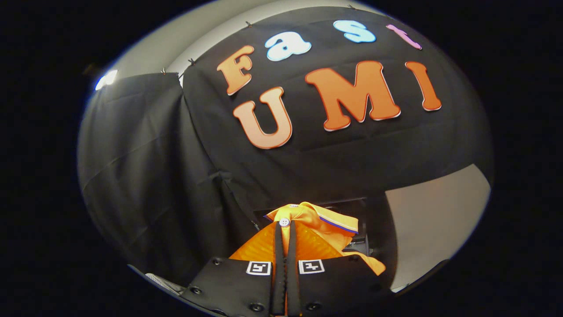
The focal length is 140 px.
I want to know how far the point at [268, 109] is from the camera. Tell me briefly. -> Estimated at 671 mm.
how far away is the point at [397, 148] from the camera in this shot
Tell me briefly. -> I'd estimate 539 mm.
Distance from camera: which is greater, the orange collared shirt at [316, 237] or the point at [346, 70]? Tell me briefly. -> The point at [346, 70] sits farther back.
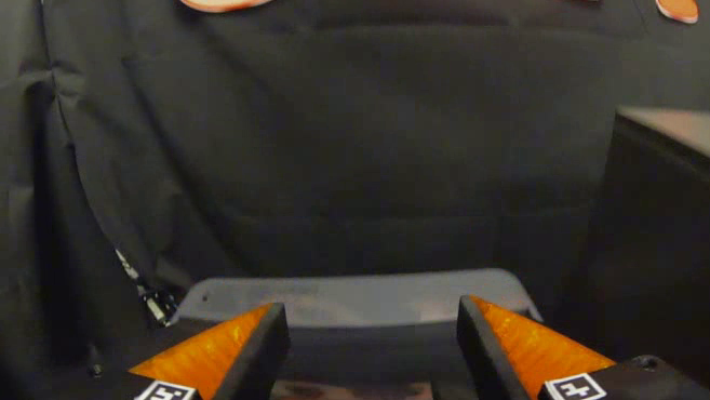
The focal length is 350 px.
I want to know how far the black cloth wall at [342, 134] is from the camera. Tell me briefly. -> Estimated at 589 mm.
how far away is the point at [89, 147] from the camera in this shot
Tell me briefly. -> I'd estimate 559 mm.
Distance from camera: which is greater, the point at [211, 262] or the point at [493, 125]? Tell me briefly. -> The point at [211, 262] sits farther back.
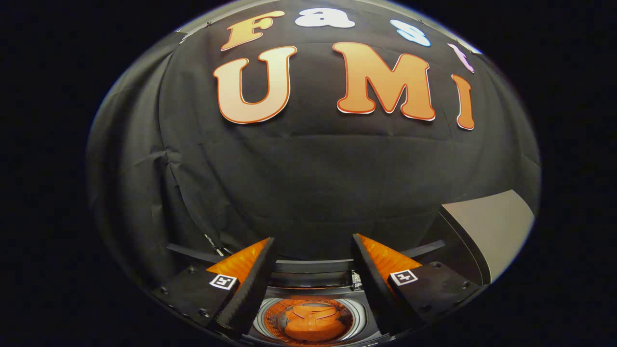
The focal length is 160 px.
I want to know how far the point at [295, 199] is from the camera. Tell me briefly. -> Estimated at 582 mm.
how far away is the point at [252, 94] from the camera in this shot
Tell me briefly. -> I'd estimate 427 mm.
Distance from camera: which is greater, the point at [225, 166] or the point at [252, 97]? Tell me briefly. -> The point at [225, 166] sits farther back.
